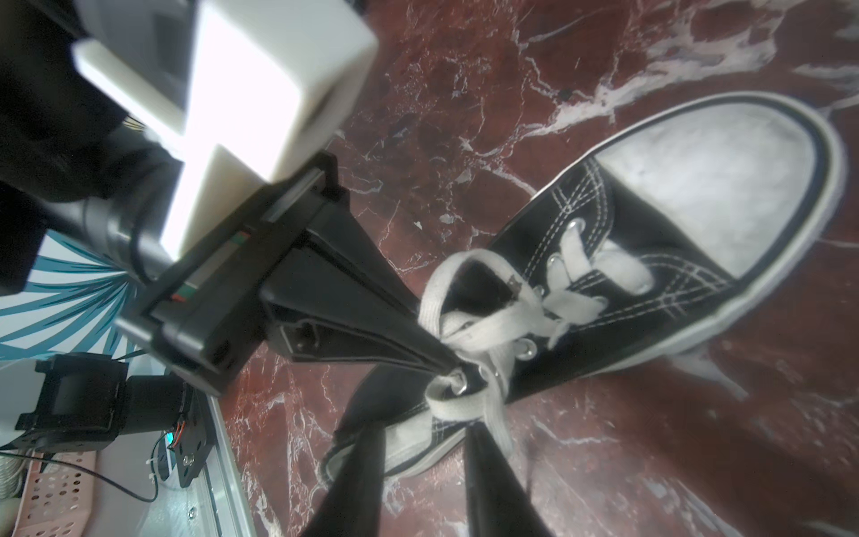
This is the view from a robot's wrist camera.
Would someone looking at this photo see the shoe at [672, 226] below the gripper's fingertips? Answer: No.
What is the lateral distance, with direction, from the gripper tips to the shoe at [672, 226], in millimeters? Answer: 90 mm to the right.
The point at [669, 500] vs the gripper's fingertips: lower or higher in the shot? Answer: Lower.
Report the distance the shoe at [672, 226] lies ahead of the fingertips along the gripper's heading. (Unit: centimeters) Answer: ~4.2 cm.
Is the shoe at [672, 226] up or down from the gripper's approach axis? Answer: Up.
